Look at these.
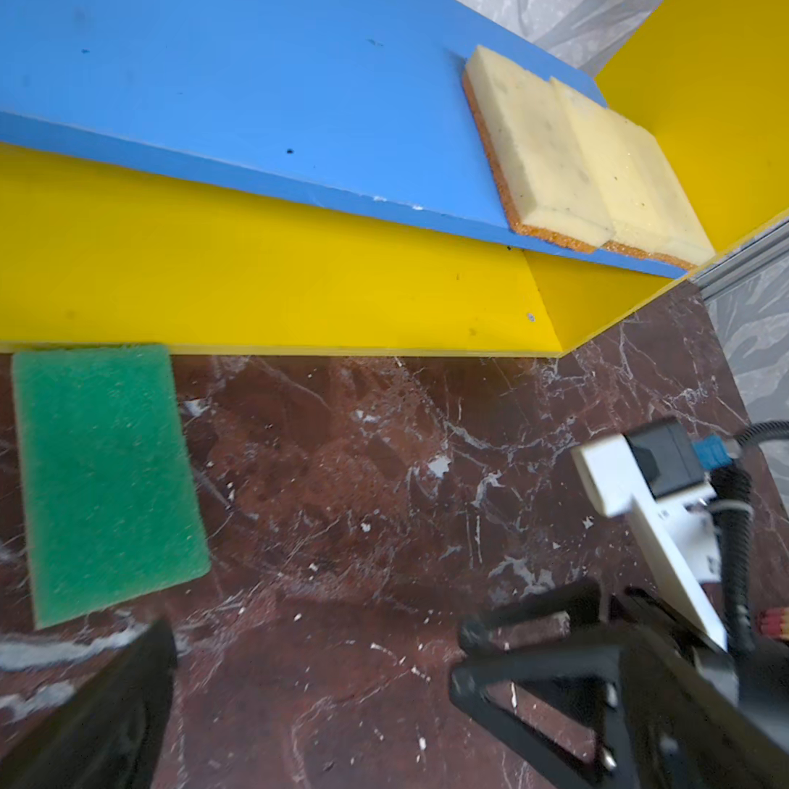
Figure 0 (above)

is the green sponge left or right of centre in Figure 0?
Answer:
left
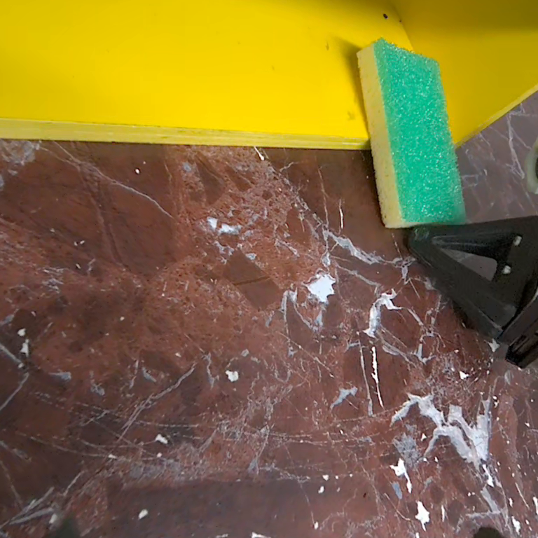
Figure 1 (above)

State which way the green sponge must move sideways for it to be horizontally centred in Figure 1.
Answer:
left
